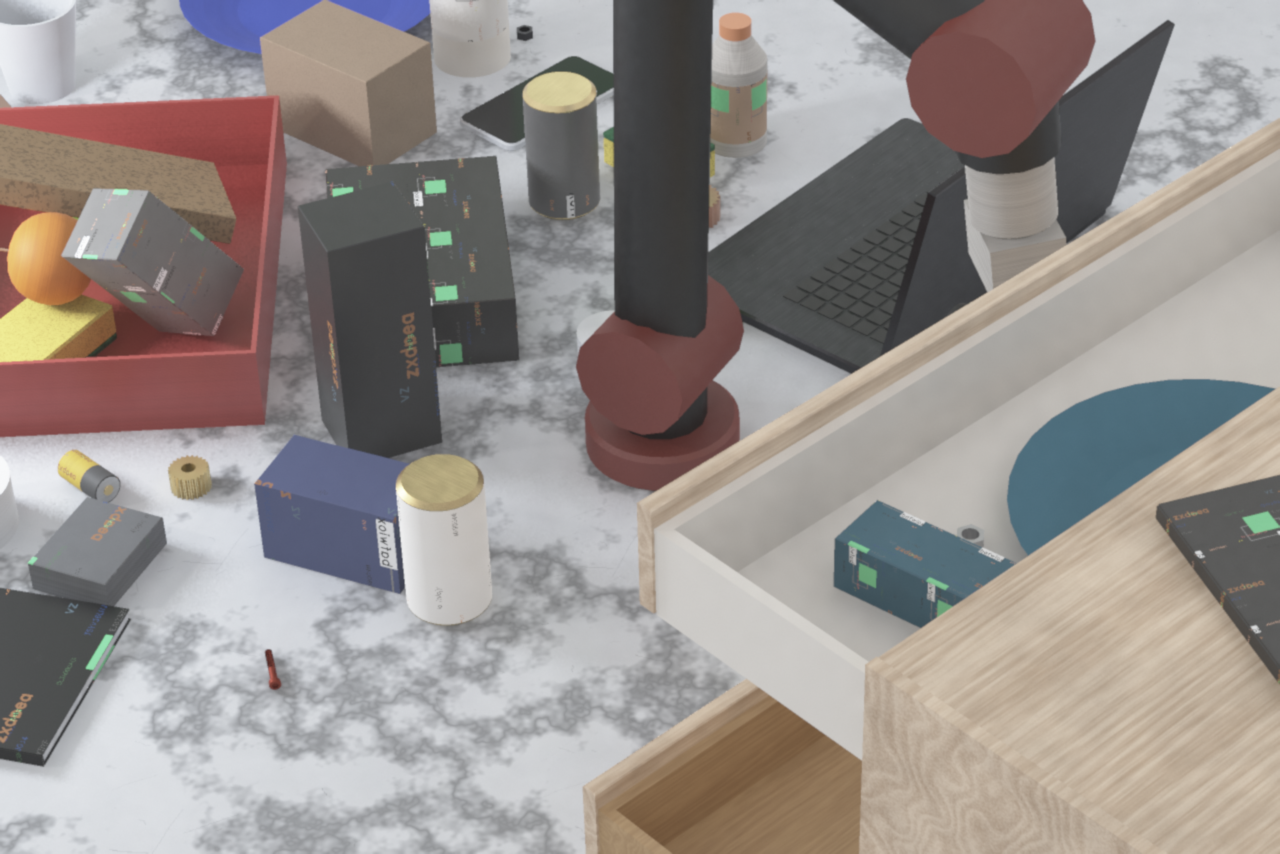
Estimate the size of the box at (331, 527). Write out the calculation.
Real span ≈ 9.9 cm
Endpoints: (320, 572), (351, 449)
Apparent span = √((351 − 320)² + (572 − 449)²) = 127 px
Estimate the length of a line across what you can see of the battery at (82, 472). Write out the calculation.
Real span ≈ 5.7 cm
Endpoints: (61, 457), (116, 495)
Apparent span = √((116 − 61)² + (495 − 457)²) = 67 px
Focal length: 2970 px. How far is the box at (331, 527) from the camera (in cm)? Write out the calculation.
Distance = focal length × real span / apparent span = 2970 × 9.9 / 127 = 231.5 cm
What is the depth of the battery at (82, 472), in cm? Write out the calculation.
Distance = focal length × real span / apparent span = 2970 × 5.7 / 67 = 252.7 cm
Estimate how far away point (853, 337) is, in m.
2.533
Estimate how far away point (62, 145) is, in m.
2.631
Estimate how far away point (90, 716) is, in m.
2.203
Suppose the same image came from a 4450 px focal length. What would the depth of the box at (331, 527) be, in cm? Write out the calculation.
Distance = focal length × real span / apparent span = 4450 × 9.9 / 127 = 346.9 cm
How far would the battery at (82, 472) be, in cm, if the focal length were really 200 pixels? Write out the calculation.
Distance = focal length × real span / apparent span = 200 × 5.7 / 67 = 17.0 cm
